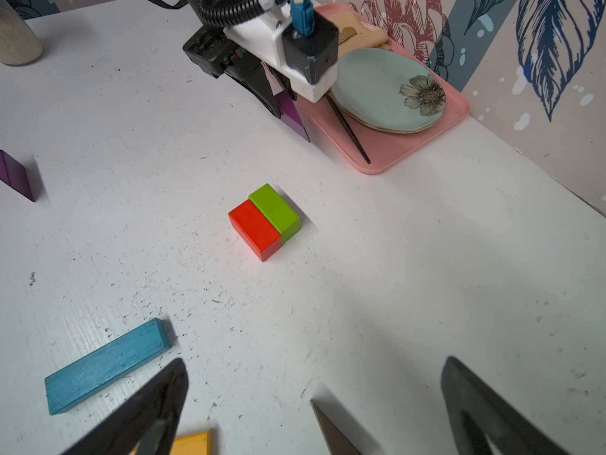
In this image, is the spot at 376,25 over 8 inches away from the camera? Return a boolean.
True
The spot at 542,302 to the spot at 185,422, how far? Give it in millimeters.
My estimate is 405 millimeters.
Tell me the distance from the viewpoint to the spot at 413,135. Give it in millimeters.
Roughly 398 millimeters.
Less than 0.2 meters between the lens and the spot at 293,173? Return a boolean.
False
